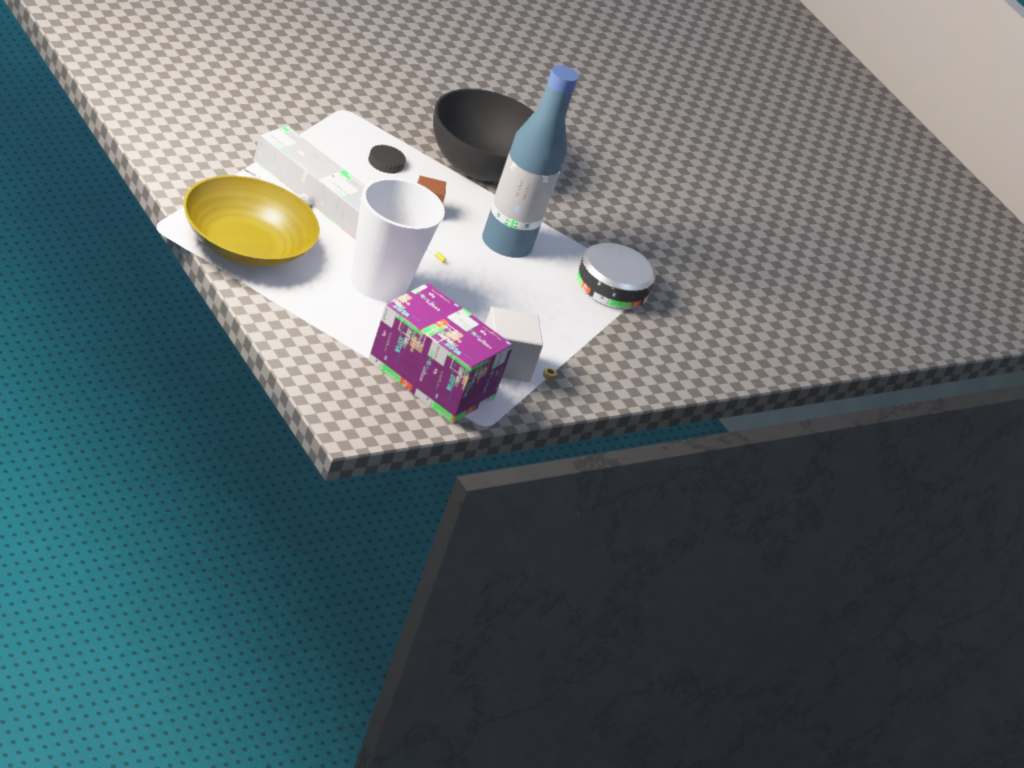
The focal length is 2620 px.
range to the bowl at column 478, row 130 ... 3.1 m
spatial distance the cap at column 386, row 159 to the can at column 615, row 276 ... 0.3 m
nearest to cam (pixel column 545, row 457|the can at column 615, row 276) ... the can at column 615, row 276
estimated depth of the box at column 440, row 352 ... 2.7 m
pixel column 118, row 99 depth (from camera) ... 3.0 m
